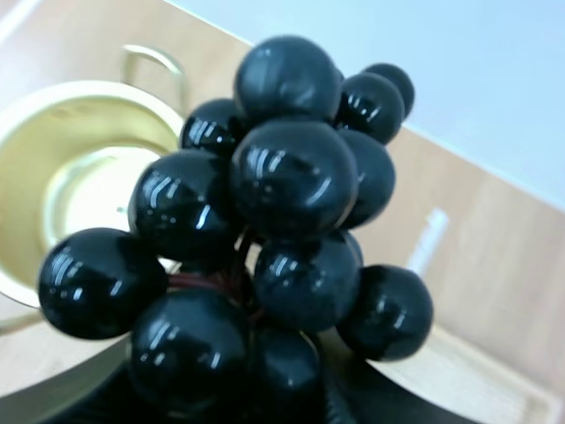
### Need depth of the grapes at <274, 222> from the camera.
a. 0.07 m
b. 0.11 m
a. 0.07 m

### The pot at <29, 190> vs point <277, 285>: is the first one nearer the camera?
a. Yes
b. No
b. No

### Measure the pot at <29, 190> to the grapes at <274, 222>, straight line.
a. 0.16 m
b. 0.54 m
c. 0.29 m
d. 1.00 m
c. 0.29 m

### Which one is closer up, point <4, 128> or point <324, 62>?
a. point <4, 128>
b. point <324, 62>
b. point <324, 62>

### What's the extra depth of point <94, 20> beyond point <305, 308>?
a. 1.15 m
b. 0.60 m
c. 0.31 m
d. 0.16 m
c. 0.31 m

